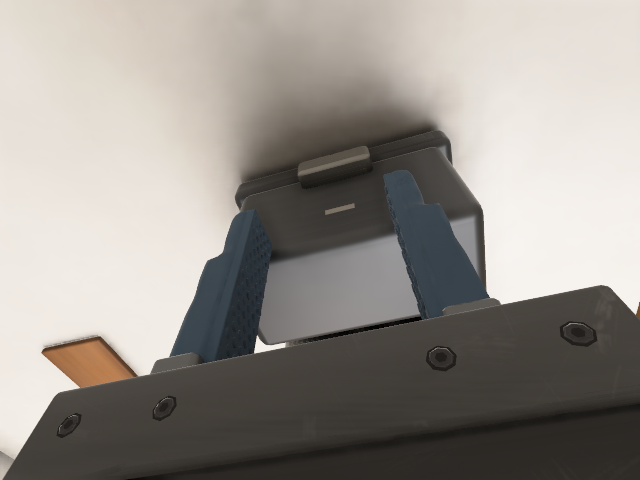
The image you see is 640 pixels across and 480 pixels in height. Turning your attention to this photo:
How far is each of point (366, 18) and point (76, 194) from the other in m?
0.21

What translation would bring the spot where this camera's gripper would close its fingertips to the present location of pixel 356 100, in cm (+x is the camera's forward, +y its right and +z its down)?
(5.8, 1.9, -6.8)

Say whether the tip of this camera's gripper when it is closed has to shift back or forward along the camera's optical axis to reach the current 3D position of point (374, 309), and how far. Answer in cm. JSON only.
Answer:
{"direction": "forward", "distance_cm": 2.2}

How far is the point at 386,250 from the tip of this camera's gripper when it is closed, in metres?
0.03

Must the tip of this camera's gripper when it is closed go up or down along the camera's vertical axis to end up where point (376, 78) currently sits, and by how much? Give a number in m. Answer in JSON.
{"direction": "up", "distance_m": 0.078}

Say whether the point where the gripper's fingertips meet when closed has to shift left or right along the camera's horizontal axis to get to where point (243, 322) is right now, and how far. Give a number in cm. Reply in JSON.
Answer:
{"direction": "left", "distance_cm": 2.5}

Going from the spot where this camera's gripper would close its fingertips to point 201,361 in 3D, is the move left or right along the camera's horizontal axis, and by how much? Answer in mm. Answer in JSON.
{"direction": "left", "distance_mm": 31}

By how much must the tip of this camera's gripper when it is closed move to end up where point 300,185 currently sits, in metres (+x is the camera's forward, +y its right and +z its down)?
(0.051, -0.013, -0.018)

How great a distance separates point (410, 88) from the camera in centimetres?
20.8

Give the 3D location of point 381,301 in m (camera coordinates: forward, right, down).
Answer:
(0.173, 0.029, 0.029)

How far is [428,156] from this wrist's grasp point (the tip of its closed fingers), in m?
0.07

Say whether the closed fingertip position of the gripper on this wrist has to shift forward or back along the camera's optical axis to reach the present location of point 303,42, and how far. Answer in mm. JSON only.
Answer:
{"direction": "forward", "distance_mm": 40}

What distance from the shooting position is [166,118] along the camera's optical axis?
0.22 meters

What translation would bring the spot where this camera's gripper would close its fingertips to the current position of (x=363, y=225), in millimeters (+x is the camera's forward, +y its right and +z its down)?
(3, 17, 6)

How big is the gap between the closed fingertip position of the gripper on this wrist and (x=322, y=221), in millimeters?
15

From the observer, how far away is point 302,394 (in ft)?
0.20

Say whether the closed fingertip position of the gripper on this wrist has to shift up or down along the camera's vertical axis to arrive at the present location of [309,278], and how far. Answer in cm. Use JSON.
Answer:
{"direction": "down", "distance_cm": 2.9}

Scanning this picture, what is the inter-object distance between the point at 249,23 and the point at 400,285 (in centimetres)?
15.2

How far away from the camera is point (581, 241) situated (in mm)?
269
